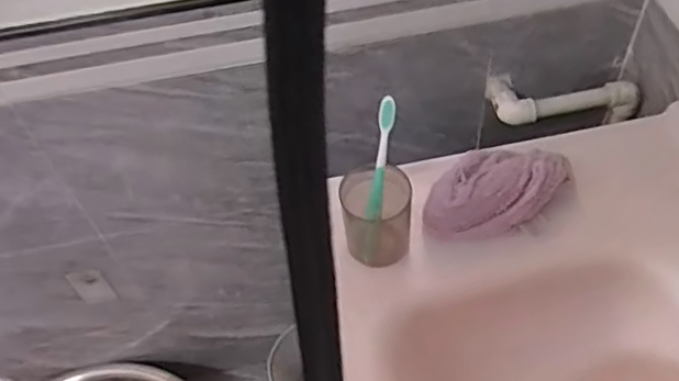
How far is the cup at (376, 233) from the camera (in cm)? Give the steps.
Endpoints: (388, 165), (387, 266)
True size ~ 11.2 cm
Size in the image = sqrt((388 - 387)**2 + (266 - 165)**2) = 101 px
Focal length ~ 660 px
Depth = focal length * true size / size in the image = 660 * 11.2 / 101 = 73.2 cm
